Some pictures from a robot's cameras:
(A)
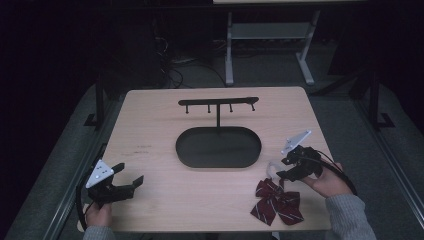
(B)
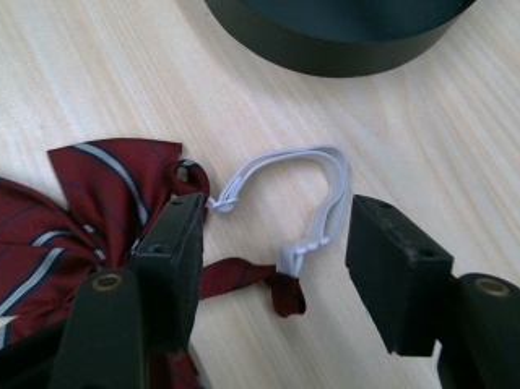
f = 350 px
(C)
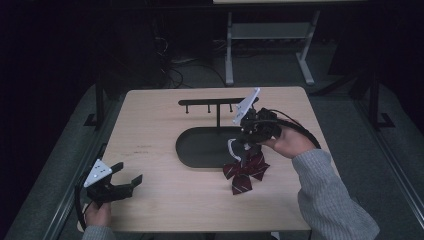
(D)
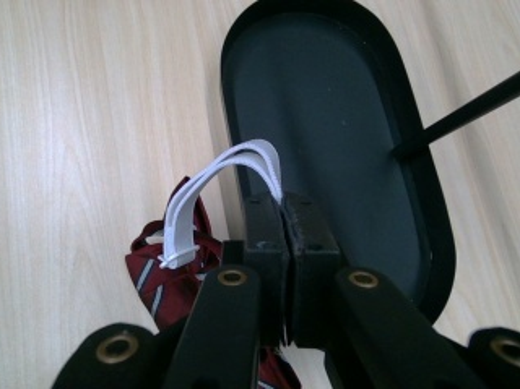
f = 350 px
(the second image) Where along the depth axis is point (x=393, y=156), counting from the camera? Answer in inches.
6.9
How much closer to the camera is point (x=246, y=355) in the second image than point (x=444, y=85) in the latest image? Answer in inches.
7.5
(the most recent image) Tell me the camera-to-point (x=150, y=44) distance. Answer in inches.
12.0
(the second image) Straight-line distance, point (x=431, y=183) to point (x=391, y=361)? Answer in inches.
3.3
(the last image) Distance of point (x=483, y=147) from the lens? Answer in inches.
13.2
